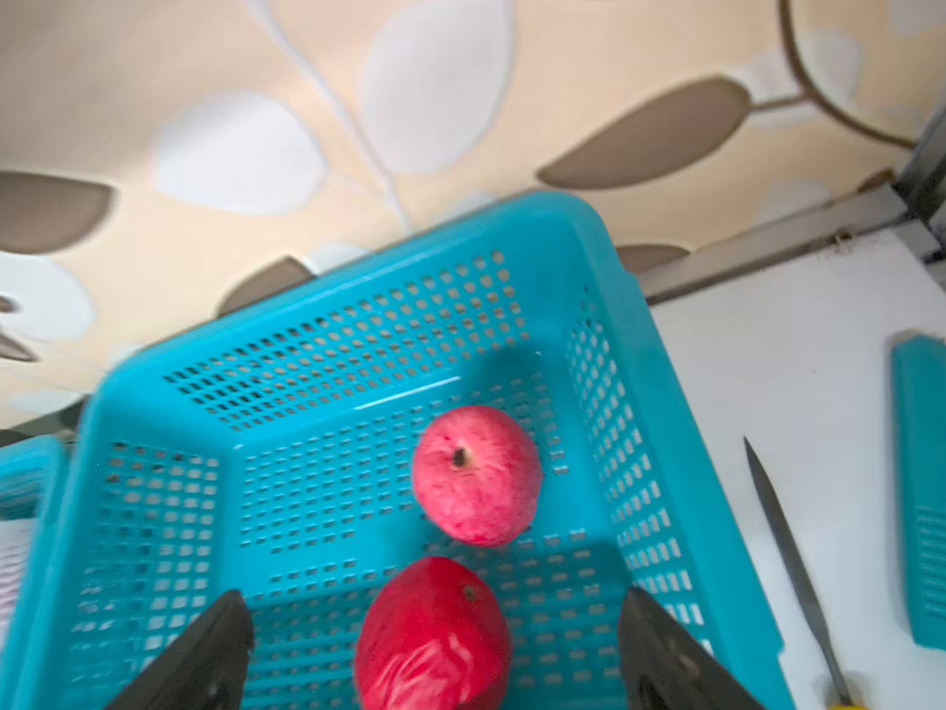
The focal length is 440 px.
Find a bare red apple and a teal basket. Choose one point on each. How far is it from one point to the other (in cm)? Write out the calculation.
Bare red apple: pixel (474, 467), depth ≈ 21.8 cm
Teal basket: pixel (241, 476), depth ≈ 36.4 cm
Difference in the image plane ≈ 17.9 cm
Depth difference = 36.4 - 21.8 = 14.6 cm
Total distance = sqrt(difference in the image plane^2 + depth difference^2) = sqrt(17.9^2 + 14.6^2) = 23.1 cm
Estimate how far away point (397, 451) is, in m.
0.32
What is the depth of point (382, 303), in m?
0.27
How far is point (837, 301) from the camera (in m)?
0.25
